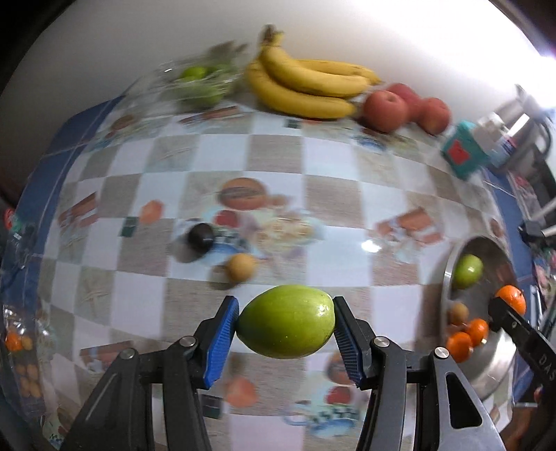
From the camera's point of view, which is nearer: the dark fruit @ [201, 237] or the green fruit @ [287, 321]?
The green fruit is nearer.
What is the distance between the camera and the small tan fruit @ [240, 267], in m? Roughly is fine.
It's 0.17 metres away.
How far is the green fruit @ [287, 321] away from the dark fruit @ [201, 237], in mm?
Best guess: 121 millimetres.
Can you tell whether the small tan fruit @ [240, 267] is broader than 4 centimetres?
no
